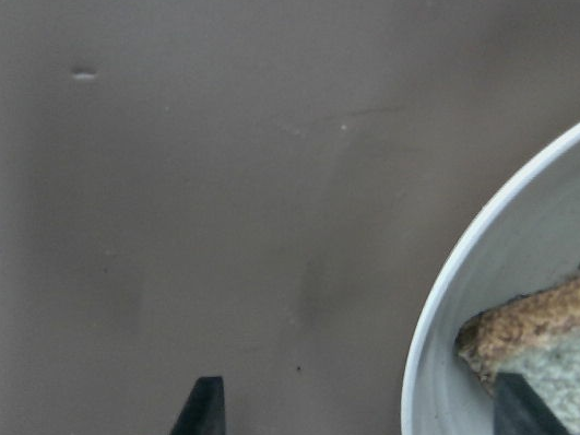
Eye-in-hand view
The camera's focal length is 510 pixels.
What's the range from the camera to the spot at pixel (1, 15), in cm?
About 14.2 cm

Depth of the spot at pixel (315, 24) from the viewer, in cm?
About 14.1 cm

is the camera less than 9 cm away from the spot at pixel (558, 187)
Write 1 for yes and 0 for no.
0

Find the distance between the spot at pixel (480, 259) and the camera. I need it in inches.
About 5.9 in

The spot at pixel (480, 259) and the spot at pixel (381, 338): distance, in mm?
About 44 mm

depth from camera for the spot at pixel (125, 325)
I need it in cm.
About 17.2 cm

